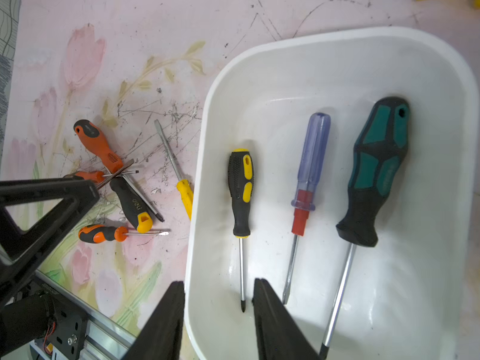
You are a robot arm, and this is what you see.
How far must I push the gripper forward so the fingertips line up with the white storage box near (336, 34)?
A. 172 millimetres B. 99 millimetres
B
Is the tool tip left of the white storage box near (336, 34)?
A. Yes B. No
A
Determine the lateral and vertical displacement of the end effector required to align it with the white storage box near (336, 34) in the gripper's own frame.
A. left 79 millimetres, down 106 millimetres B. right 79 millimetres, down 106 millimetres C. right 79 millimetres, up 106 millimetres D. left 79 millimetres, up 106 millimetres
C
